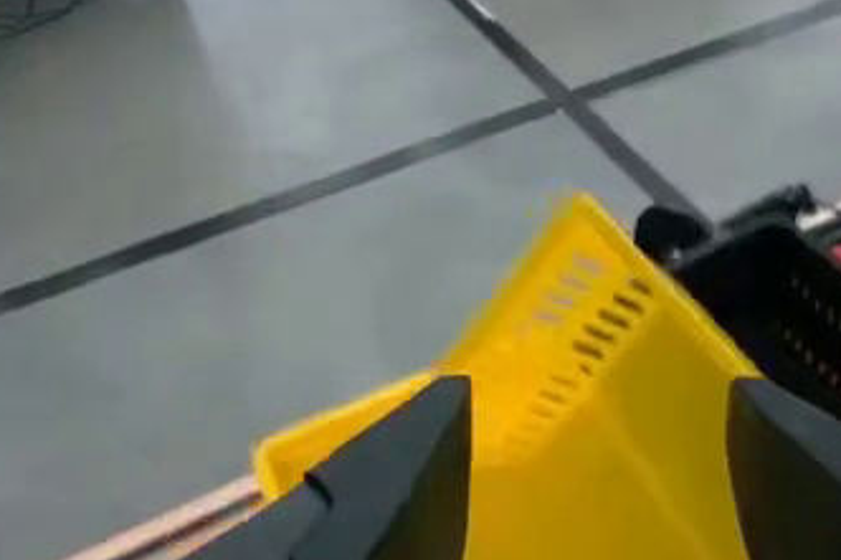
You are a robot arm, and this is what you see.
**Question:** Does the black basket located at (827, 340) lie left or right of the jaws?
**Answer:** Pretty sure it's right.

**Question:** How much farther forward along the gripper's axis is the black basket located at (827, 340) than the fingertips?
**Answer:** About 21 centimeters.

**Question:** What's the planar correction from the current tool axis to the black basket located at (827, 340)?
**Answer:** It's 11 centimeters to the right and 8 centimeters down in the gripper's frame.

